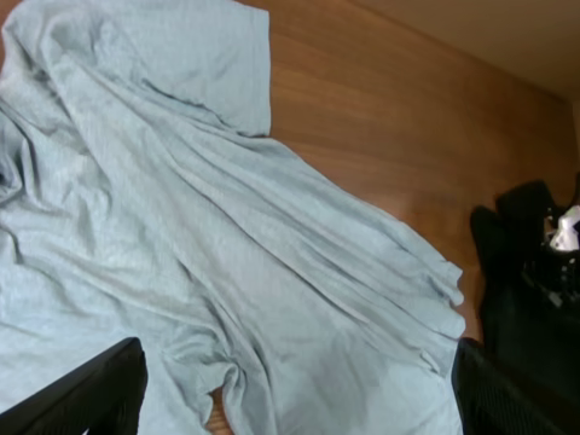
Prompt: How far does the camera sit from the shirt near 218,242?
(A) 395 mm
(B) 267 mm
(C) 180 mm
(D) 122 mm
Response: (A)

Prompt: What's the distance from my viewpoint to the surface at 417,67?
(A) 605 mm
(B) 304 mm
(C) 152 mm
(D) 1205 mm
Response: (A)

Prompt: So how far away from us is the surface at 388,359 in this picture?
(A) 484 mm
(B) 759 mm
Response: (A)

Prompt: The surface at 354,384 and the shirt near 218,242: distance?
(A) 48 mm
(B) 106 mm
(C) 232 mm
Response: (C)

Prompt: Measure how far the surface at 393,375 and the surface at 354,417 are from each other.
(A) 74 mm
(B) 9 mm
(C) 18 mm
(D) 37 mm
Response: (A)

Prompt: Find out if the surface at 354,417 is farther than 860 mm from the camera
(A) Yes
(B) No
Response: (B)

